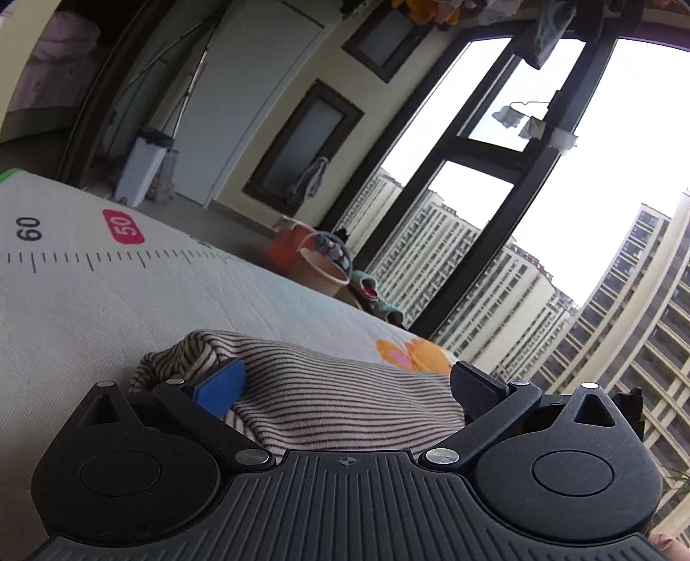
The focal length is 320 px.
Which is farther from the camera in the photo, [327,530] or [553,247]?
[553,247]

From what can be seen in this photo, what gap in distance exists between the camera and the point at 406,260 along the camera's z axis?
1637mm

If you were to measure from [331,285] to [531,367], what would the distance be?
942 mm

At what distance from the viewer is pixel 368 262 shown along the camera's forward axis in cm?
184.6

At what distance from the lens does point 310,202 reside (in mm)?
2335

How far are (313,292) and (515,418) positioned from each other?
1.158 ft

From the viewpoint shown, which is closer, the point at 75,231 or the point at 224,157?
the point at 75,231

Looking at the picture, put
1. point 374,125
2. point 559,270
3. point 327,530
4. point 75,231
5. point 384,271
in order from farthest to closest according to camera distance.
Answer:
point 374,125
point 384,271
point 559,270
point 75,231
point 327,530

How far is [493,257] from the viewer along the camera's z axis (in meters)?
1.170

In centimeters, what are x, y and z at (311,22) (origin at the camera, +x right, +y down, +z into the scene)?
(-24.1, -176.1, 162.1)

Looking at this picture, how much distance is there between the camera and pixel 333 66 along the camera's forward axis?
73.32 inches

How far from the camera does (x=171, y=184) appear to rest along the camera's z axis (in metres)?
1.819

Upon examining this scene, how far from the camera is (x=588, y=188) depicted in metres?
0.959

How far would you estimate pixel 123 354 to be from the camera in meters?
0.148

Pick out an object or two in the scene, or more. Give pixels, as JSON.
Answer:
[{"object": "window", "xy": [539, 181]}]

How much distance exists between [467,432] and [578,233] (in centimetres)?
125.0

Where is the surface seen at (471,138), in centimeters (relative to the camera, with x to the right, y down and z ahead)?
(63.9, -75.5, 145.7)

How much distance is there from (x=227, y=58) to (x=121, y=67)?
3.267 feet
